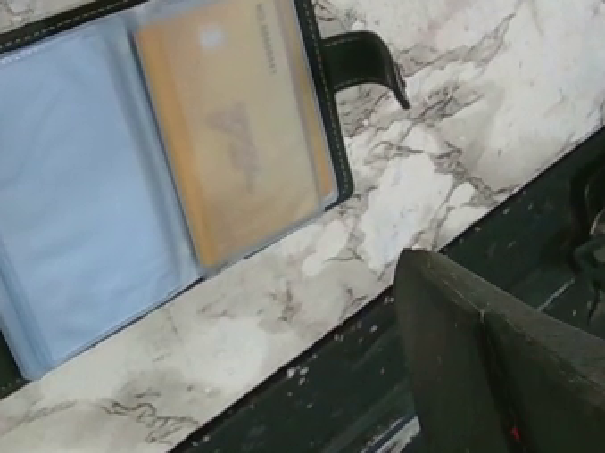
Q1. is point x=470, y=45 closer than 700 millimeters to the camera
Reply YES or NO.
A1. YES.

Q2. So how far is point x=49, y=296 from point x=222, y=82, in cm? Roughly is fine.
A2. 9 centimeters.

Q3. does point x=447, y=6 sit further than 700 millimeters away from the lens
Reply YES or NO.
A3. NO.

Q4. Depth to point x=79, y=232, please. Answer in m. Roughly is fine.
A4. 0.23 meters.

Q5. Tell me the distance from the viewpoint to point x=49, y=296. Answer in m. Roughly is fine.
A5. 0.23 meters.

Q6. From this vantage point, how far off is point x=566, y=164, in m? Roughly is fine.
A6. 0.41 meters.

